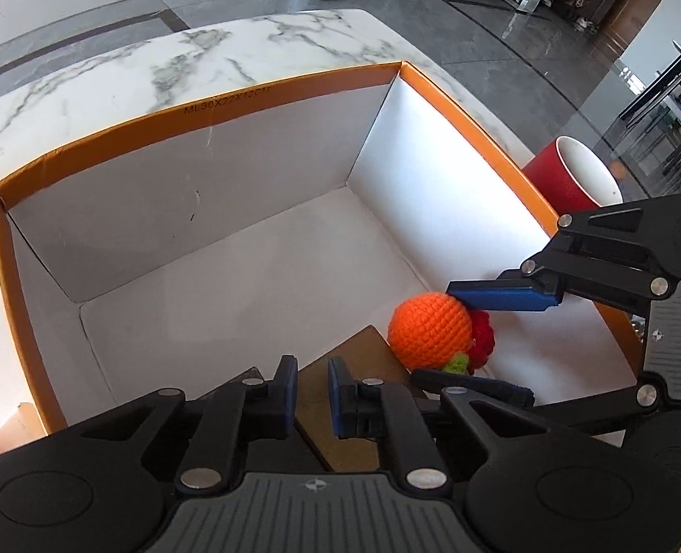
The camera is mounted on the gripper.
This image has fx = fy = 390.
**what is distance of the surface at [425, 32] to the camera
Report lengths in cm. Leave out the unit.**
141.4

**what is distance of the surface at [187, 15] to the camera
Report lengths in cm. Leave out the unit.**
104.5

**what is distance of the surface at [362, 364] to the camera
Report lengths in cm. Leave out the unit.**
18.1

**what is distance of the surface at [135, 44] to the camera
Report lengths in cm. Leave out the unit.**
31.6

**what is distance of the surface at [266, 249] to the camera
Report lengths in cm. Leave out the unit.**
24.6

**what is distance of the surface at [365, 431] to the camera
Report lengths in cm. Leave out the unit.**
10.7

